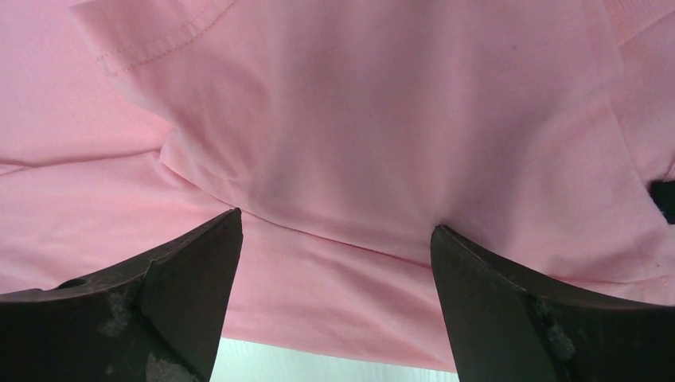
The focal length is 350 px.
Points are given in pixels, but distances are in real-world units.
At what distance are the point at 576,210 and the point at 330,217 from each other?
97mm

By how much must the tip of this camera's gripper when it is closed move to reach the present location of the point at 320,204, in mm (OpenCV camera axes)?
(-5, -12, 4)

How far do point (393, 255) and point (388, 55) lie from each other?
88 mm

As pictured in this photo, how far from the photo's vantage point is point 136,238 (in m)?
0.208

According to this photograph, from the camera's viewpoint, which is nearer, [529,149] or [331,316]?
[529,149]

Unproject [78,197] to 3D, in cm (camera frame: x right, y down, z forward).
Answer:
(-15.8, 0.3, 20.6)

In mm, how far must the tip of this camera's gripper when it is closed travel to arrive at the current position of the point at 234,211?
45

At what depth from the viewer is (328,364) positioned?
8.42 inches

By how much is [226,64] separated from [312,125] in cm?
4.3

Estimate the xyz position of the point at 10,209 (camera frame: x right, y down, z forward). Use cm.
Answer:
(-21.9, 1.2, 22.7)

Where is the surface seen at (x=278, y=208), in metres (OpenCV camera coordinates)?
(-0.028, 0.008, 0.161)

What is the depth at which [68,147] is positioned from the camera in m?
0.192

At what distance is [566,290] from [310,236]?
0.110 metres

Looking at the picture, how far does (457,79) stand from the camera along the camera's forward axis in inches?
4.69

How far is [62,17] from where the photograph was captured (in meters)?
0.156

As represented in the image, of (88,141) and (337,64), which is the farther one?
(88,141)

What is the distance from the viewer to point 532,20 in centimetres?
10.7

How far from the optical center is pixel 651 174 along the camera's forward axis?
0.386 ft

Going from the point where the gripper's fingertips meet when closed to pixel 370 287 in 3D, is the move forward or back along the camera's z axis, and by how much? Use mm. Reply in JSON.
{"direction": "forward", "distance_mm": 20}

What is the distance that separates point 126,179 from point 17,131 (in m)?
0.078

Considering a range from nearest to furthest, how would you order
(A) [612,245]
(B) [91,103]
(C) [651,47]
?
(C) [651,47]
(A) [612,245]
(B) [91,103]

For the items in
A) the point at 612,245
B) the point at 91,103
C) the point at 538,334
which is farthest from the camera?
the point at 91,103

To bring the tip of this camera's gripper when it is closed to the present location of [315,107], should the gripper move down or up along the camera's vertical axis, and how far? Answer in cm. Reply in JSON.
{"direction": "up", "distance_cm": 5.0}

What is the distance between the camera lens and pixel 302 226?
163mm

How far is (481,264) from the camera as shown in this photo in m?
0.097

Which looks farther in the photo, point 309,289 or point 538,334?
point 309,289

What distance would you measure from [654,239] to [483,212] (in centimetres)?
6.0
